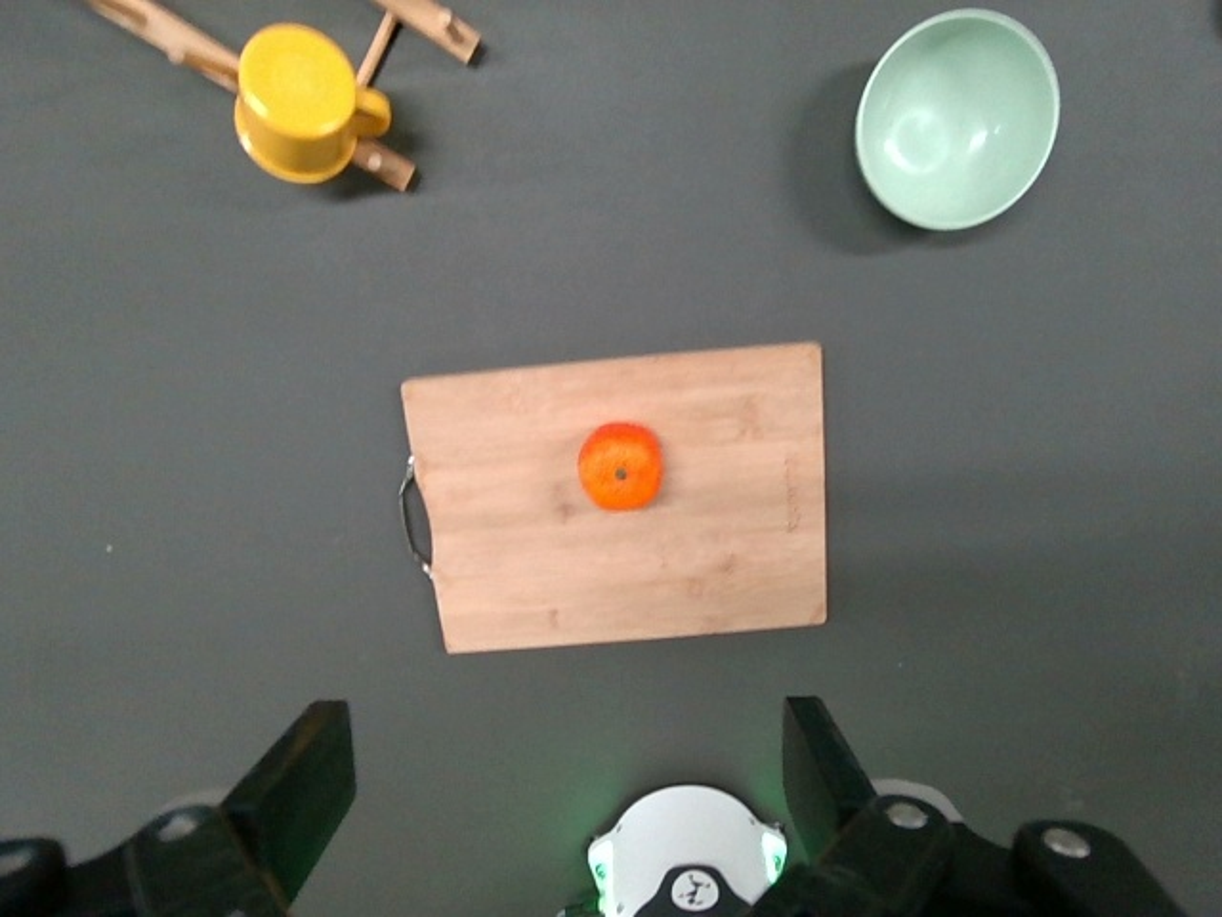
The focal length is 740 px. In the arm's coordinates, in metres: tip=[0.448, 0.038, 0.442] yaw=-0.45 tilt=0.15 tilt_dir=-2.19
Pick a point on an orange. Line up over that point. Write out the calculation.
Orange: pixel (621, 453)
Going straight down, the gripper lands at: (616, 420)
Offset right in the image ≈ 0.004 m
Offset up in the image ≈ -0.018 m
Image right, in the arm's axes = (cos(yaw), sin(yaw)) = (cos(-0.45), sin(-0.45)) = (0.900, -0.435)
Image up, in the arm's axes = (-sin(yaw), cos(yaw)) = (0.435, 0.900)
Move = offset right · image right + offset up · image up = 0.004 · (0.900, -0.435) + (-0.018) · (0.435, 0.900) = (-0.004, -0.018) m
New position = tip + move = (0.448, 0.038) + (-0.004, -0.018) = (0.444, 0.020) m
Length of the move = √((-0.004)² + (-0.018)²) = 0.018 m
Already lined up (within 0.02 m)? 0.018 < 0.02, so yes
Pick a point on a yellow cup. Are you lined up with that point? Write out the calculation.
Yellow cup: pixel (302, 113)
Going straight down, the gripper lands at: (616, 420)
Offset right in the image ≈ -0.183 m
Offset up in the image ≈ 0.207 m
Image right, in the arm's axes = (cos(yaw), sin(yaw)) = (cos(-0.45), sin(-0.45)) = (0.900, -0.435)
Image up, in the arm's axes = (-sin(yaw), cos(yaw)) = (0.435, 0.900)
Move = offset right · image right + offset up · image up = -0.183 · (0.900, -0.435) + 0.207 · (0.435, 0.900) = (-0.075, 0.266) m
New position = tip + move = (0.448, 0.038) + (-0.075, 0.266) = (0.373, 0.304) m
Length of the move = √((-0.075)² + 0.266²) = 0.276 m
Lined up (within 0.02 m)? 0.276 ≥ 0.02, so no
